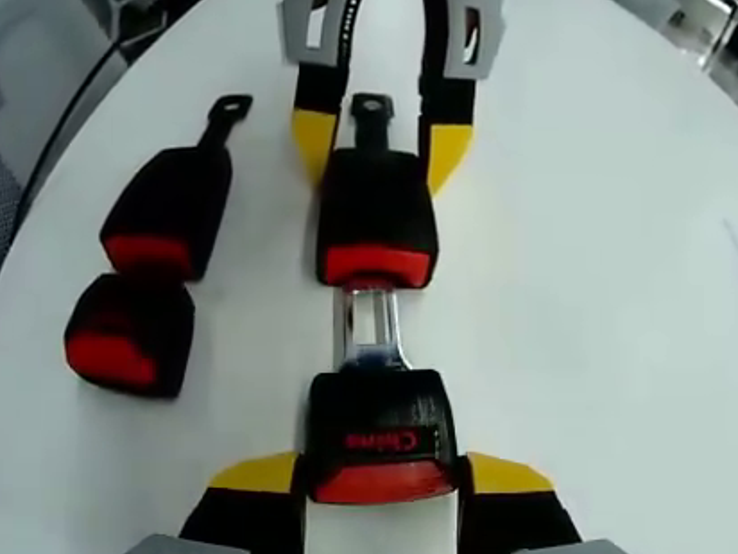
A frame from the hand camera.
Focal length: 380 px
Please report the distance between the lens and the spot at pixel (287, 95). About 25.7 centimeters.
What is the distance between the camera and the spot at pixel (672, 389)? About 16.0 centimeters.
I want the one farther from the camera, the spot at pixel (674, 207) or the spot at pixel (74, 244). The spot at pixel (674, 207).
